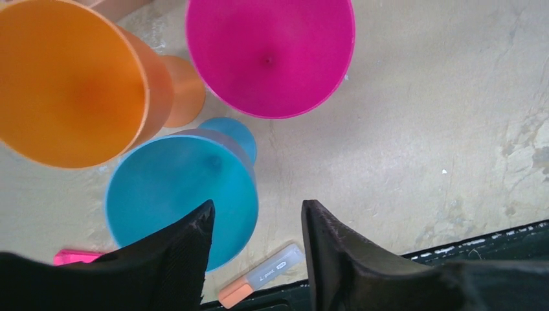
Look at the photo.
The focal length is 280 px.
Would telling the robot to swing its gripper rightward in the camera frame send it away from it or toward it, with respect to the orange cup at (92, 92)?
away from it
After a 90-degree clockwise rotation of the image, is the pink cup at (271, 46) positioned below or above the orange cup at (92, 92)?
below
